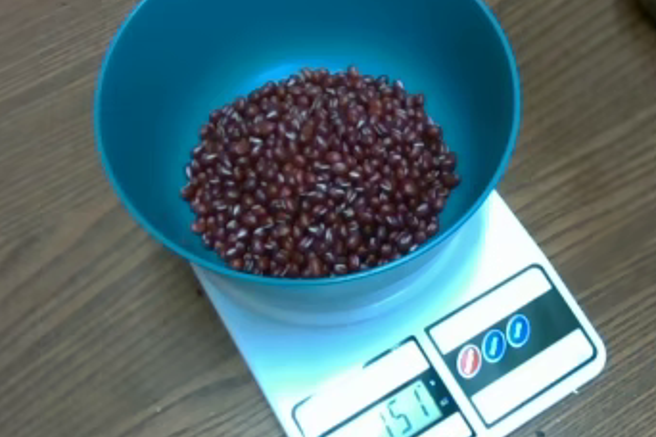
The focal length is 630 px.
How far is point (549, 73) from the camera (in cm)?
37.9
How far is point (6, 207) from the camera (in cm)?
33.8
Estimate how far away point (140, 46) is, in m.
0.260
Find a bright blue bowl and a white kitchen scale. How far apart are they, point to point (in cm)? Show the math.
Bright blue bowl: pixel (236, 25), depth: about 29.3 cm
White kitchen scale: pixel (401, 376), depth: about 29.4 cm
Difference across the image: about 18.3 cm
Depth difference = 29.4 - 29.3 = 0.1 cm
Straight-line distance = sqrt(difference across the image^2 + depth difference^2) = sqrt(18.3^2 + 0.1^2) = 18.3 cm
